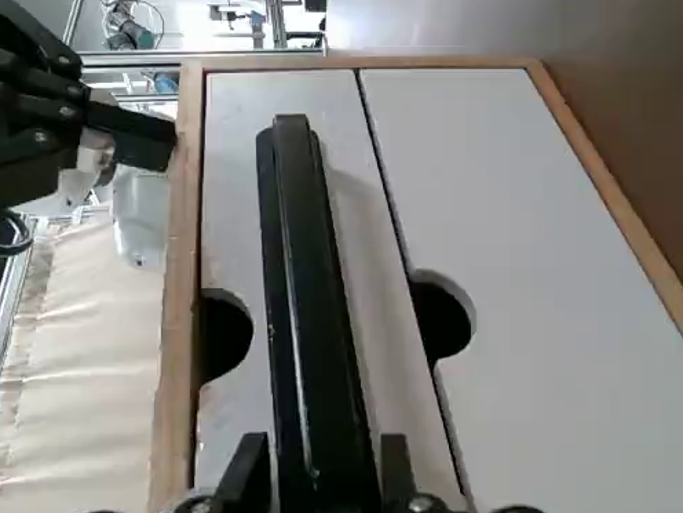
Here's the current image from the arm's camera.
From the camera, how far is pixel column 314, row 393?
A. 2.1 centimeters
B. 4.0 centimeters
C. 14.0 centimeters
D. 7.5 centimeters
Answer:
C
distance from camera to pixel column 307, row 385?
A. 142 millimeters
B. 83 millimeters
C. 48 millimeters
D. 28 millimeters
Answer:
A
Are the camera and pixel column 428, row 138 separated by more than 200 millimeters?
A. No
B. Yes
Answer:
B
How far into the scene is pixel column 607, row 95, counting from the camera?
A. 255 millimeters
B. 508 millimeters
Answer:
A
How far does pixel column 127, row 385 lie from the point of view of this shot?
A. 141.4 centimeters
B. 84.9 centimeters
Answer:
A
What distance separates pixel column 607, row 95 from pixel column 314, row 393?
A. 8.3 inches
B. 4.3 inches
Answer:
A
